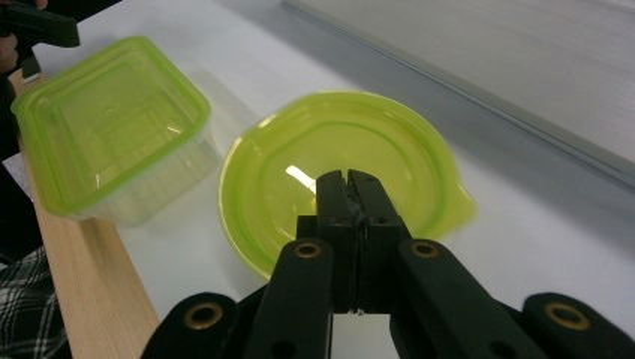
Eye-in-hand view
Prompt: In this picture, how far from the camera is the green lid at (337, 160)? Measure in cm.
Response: Approximately 18.1 cm.

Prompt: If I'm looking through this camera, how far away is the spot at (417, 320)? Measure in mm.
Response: Around 64 mm.

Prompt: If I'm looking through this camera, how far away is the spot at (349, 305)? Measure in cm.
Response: Close to 8.0 cm.

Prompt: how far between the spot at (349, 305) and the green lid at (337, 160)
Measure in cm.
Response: approx 10.9 cm

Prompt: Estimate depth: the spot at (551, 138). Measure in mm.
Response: The spot at (551, 138) sits about 200 mm away.

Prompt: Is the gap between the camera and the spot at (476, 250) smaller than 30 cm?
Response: yes

